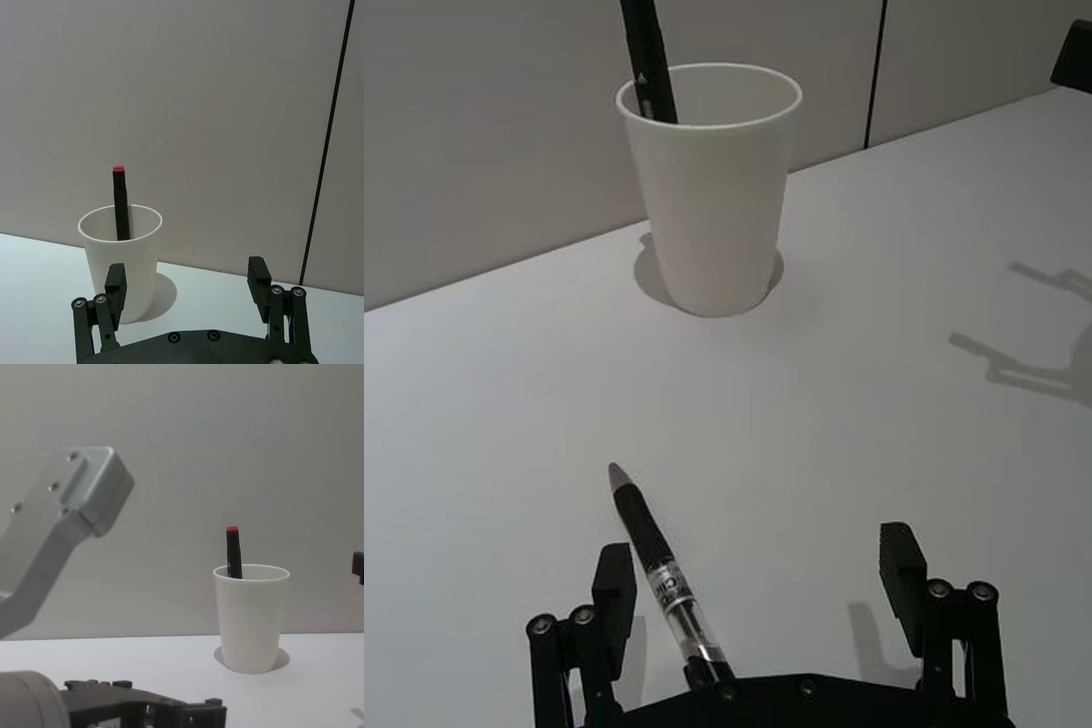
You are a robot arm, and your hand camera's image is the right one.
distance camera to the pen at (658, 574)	22 cm.
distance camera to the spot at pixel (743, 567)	24 cm.
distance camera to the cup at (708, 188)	27 cm.
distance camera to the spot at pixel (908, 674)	21 cm.
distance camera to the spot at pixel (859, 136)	49 cm.
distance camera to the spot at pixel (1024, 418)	29 cm.
